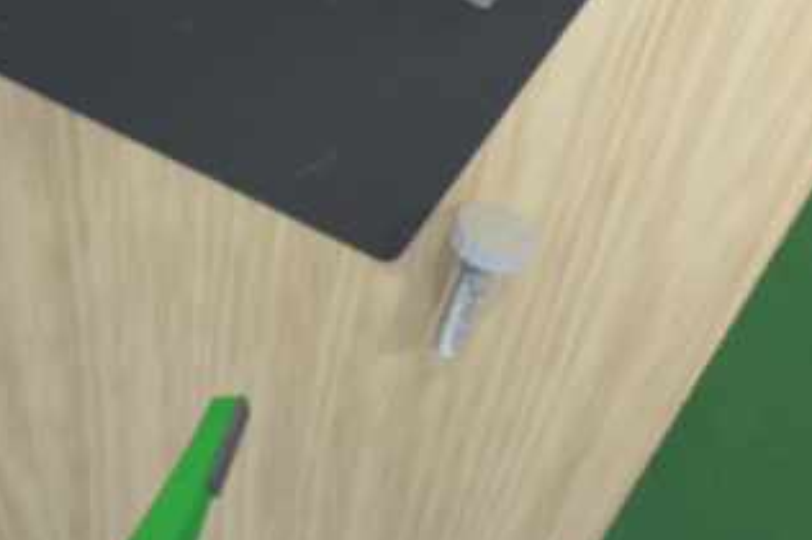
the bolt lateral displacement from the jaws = Left by 1.0cm.
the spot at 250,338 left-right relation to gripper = Left.
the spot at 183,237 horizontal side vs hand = Left.
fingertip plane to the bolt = 23.9cm.
